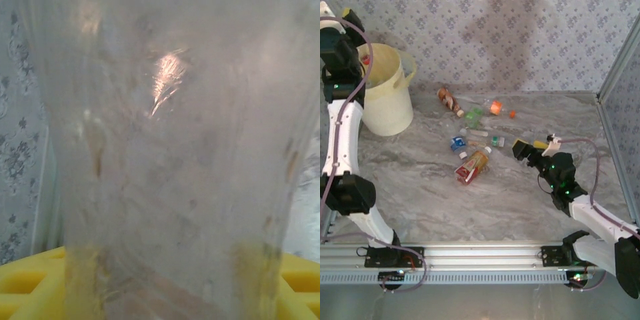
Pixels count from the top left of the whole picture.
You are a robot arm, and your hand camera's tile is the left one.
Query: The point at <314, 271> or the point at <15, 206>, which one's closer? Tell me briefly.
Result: That would be the point at <314, 271>.
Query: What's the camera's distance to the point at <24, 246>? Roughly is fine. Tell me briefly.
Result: Its depth is about 382 millimetres.
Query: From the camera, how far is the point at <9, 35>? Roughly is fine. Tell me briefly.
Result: It's 264 millimetres away.
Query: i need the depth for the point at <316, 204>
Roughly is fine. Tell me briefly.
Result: Close to 309 millimetres.
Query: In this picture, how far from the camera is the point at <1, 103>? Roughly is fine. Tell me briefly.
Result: The camera is 277 millimetres from the point at <1, 103>.
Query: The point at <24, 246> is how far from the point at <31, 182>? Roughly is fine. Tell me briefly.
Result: Estimated: 103 millimetres.
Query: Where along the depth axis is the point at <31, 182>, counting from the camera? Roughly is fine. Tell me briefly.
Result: Estimated at 358 millimetres.
